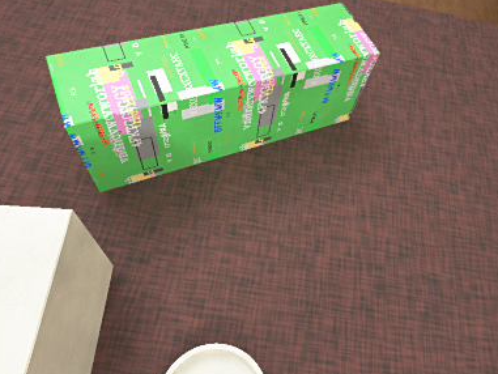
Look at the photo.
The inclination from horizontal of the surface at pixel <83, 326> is 90 deg.
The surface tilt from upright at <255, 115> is 0 deg.
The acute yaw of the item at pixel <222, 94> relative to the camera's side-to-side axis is 23 deg.
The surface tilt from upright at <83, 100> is 90 deg.
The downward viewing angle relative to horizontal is 60 deg.
